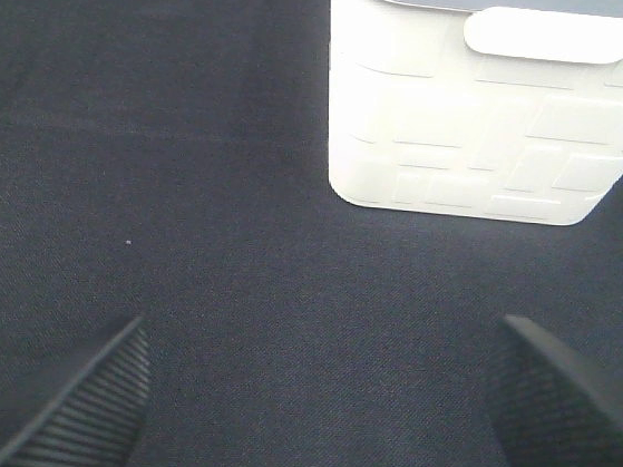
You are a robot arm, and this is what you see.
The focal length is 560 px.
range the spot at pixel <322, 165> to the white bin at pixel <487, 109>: 165 millimeters.
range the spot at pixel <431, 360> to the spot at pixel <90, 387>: 311 millimeters.
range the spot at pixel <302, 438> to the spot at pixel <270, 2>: 473 millimeters.
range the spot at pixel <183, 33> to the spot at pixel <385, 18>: 336 millimeters.
